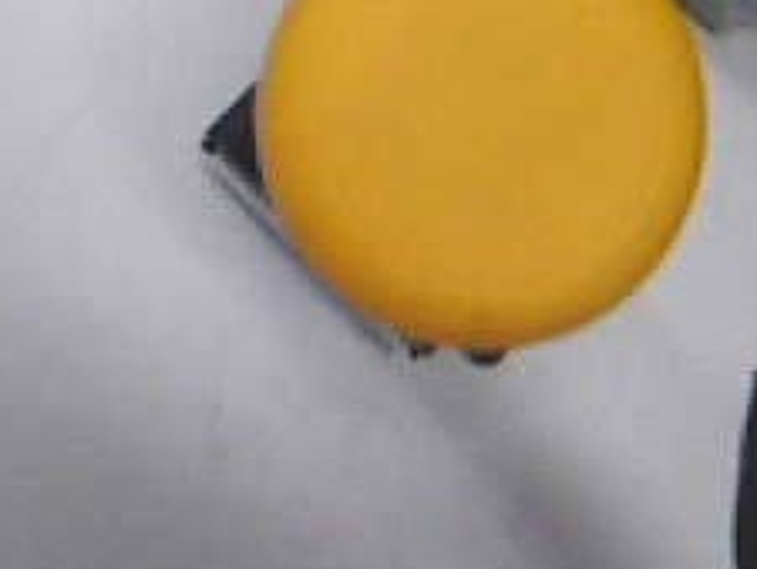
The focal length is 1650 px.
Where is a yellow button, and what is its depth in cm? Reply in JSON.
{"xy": [482, 82], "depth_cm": 13.9}
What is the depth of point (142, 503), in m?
0.21
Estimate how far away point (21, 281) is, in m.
0.21
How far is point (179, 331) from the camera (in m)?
0.21
